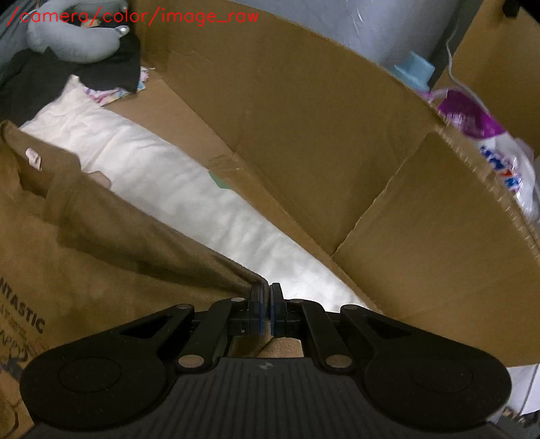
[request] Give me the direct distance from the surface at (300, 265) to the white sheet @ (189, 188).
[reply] about 6.2 in
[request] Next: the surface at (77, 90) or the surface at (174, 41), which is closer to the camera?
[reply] the surface at (77, 90)
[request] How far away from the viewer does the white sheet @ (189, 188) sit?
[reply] about 11.5 in
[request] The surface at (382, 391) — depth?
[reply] about 1.7 in
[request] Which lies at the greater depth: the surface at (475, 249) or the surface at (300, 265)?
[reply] the surface at (300, 265)
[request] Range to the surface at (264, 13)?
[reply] about 7.9 in
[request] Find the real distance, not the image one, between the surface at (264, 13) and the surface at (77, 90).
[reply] about 14.2 in
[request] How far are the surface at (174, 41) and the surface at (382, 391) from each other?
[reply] about 21.2 in
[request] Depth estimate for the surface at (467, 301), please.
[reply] about 6.5 in
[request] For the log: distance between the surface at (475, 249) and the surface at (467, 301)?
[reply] about 2.4 in
